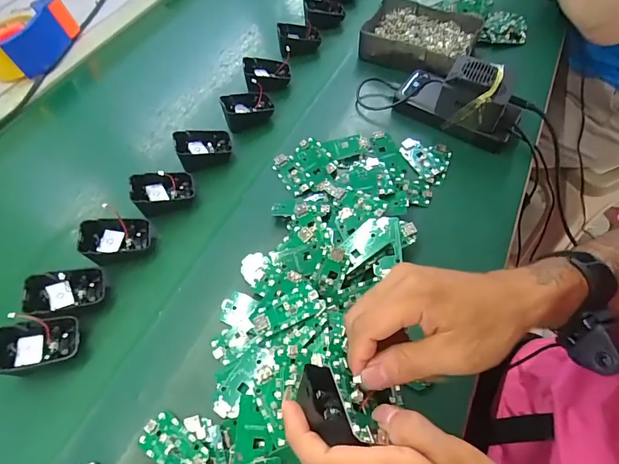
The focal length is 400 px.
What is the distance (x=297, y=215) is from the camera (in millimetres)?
429

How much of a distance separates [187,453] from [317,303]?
0.522ft

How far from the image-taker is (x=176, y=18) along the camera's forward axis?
2.739 ft

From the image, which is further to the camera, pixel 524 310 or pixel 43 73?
pixel 43 73

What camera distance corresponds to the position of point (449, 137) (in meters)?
0.51

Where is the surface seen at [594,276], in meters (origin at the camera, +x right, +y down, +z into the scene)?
(0.218, 0.034, 0.301)

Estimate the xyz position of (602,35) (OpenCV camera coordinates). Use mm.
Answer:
(419, -281, 555)

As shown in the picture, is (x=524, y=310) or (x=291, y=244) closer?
(x=524, y=310)

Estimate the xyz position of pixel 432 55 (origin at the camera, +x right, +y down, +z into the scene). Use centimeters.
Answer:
(17.3, -24.9, 55.1)

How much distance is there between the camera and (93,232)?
0.43 m

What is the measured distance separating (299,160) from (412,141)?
147mm

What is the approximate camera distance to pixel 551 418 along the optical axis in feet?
1.30

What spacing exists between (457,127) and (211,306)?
0.36 metres

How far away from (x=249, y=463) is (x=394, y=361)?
0.15m

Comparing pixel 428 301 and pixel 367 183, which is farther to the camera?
pixel 367 183

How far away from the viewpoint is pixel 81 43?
685mm

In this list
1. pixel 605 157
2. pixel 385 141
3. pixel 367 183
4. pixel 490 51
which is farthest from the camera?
pixel 605 157

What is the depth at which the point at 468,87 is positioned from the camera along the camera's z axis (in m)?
0.45

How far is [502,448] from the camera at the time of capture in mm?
412

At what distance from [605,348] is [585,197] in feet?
2.12

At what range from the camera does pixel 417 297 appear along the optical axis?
240 millimetres

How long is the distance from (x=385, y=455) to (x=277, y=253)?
0.23 m

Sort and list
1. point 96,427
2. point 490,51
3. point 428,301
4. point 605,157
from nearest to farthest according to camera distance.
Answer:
point 428,301 < point 96,427 < point 490,51 < point 605,157
